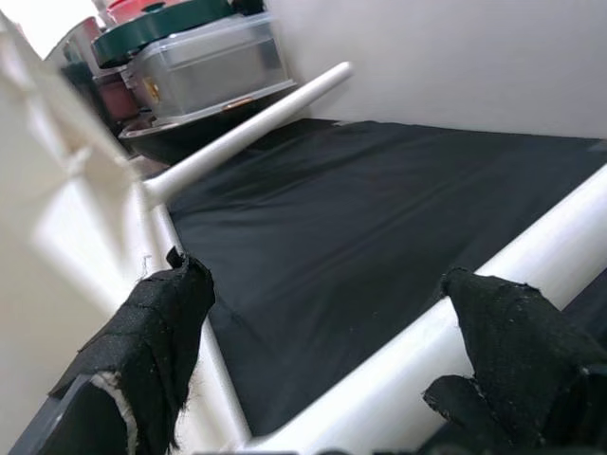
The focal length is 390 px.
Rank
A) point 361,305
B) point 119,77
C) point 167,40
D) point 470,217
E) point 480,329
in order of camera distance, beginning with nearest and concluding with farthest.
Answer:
1. point 480,329
2. point 361,305
3. point 470,217
4. point 167,40
5. point 119,77

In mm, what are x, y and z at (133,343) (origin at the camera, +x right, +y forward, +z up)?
(-29, 64, -19)

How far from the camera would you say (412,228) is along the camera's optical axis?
388 mm

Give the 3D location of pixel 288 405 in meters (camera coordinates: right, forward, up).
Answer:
(-0.011, 0.232, -0.107)

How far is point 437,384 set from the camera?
10.0 centimetres

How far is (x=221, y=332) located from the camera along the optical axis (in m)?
0.31

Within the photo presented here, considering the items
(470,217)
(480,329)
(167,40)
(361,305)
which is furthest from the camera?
(167,40)

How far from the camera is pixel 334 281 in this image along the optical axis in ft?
1.12

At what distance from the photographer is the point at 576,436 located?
6.4 centimetres

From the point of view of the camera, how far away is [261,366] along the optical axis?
26.7 cm

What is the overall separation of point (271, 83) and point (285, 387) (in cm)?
71.5

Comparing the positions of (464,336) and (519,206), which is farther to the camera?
(519,206)

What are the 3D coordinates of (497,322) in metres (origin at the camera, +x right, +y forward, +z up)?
(0.040, 0.082, -0.020)

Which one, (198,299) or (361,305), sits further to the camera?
(361,305)

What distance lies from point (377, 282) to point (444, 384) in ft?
0.74

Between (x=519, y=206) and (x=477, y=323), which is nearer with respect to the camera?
(x=477, y=323)

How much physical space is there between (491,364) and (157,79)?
0.86 m

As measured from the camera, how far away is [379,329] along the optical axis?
274 millimetres

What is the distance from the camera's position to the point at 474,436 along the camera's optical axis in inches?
3.22

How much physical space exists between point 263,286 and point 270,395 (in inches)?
5.00

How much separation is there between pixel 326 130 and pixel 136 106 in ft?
2.02

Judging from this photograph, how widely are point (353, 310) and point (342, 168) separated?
1.090 ft

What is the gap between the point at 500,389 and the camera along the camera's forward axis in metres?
0.08
